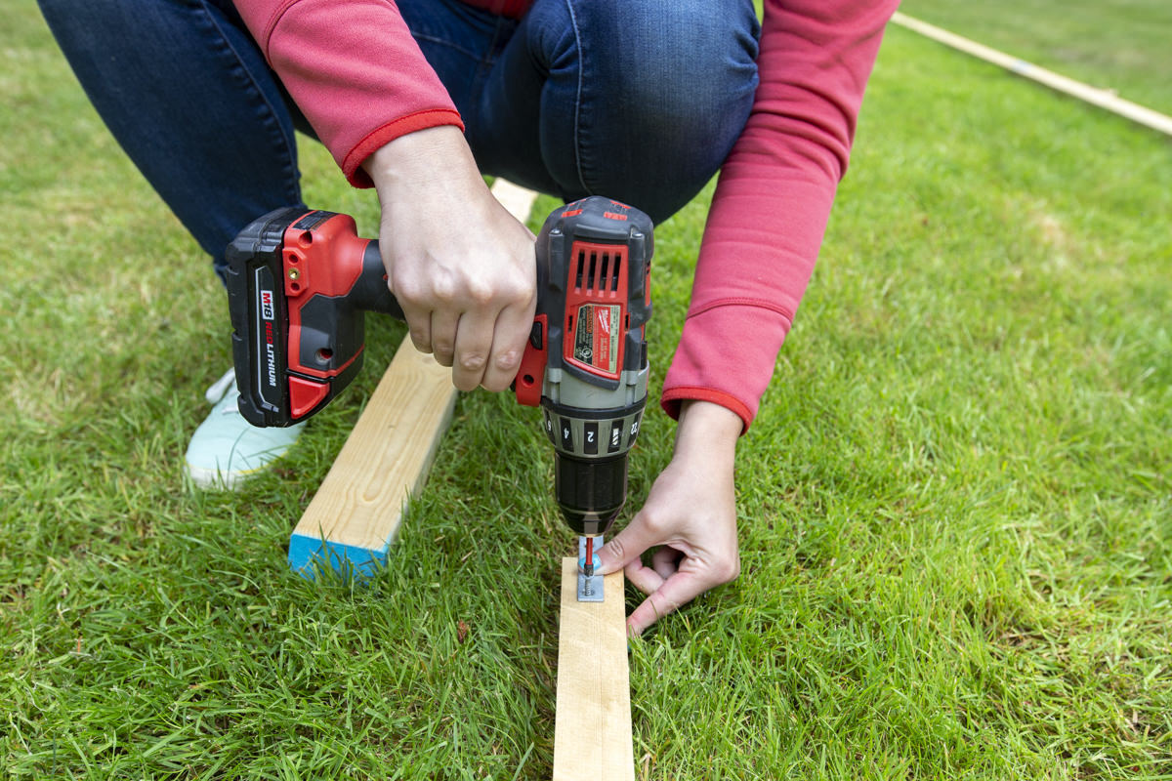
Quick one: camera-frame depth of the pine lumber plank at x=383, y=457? Approx. 67.6 centimeters.
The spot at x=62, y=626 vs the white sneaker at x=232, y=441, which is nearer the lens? The spot at x=62, y=626.
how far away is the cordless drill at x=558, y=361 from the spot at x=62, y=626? Approx. 33.0 centimeters.
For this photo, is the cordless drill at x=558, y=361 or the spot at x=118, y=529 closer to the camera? The cordless drill at x=558, y=361.
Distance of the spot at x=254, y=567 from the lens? Approx. 61.1 centimeters.
